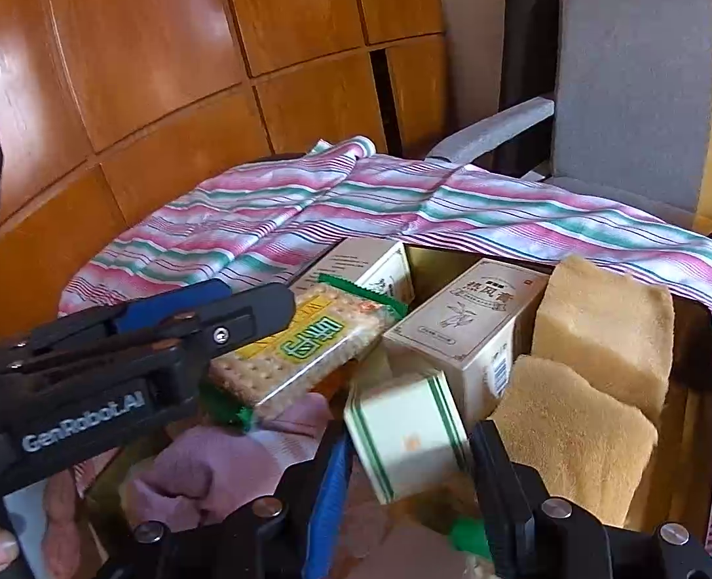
If I'm looking through this camera, how far away is point (x=547, y=57)? [cm] -> 82.2 centimeters.
Tell me by how much point (x=122, y=216) is farther from the camera than point (x=158, y=245). [cm] -> 15.8 centimeters.
Point (x=688, y=34) vs point (x=162, y=515): is the first one farther from the camera? (yes/no) -> Yes.
Camera-to-point (x=523, y=315) range? [cm] -> 19.7 centimeters.
Tell me the distance between the camera and point (x=394, y=322). [cm] -> 21.3 centimeters.
Give the 3D distance separating point (x=688, y=34) and point (x=122, y=216). [cm] -> 122.2 centimeters.
